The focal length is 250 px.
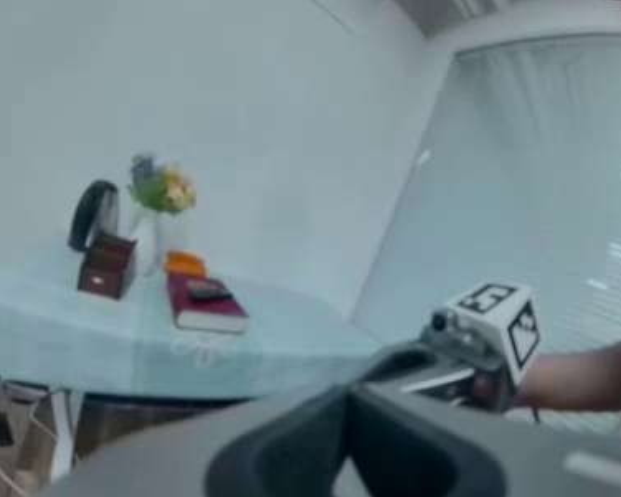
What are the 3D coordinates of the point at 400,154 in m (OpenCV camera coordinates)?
(0.456, -0.496, 1.198)

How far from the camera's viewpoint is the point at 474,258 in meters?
0.771

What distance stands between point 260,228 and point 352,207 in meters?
0.506

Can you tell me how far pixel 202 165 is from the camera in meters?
0.951

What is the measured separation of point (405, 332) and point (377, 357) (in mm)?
775

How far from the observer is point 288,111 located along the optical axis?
3.462 feet

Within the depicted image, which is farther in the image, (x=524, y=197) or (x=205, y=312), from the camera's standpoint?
(x=524, y=197)

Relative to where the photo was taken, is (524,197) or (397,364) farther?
(524,197)

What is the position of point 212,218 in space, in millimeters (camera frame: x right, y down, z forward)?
(-407, -124, 1014)

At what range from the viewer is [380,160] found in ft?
4.272

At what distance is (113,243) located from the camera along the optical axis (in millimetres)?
561

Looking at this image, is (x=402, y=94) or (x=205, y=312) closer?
(x=205, y=312)

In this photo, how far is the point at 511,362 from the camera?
0.154 meters

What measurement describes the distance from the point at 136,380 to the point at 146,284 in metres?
0.305

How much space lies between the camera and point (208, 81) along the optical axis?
88.3cm

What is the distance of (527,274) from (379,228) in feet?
2.251

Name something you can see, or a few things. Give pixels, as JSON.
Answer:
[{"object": "brown wooden container", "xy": [109, 265]}]

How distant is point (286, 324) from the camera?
2.636 feet
